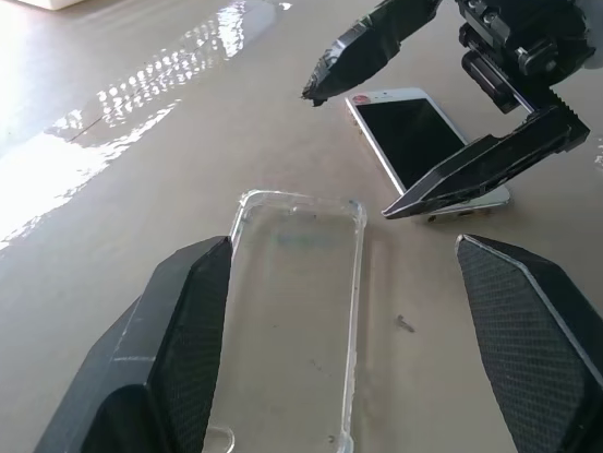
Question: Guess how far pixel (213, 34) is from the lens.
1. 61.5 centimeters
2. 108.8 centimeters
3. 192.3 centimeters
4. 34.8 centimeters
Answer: 4

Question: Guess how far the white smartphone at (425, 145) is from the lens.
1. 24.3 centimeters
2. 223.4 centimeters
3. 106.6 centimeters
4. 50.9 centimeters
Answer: 1

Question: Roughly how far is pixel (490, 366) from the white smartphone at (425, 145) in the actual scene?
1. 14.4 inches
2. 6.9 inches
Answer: 2

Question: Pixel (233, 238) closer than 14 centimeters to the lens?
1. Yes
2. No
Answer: 2

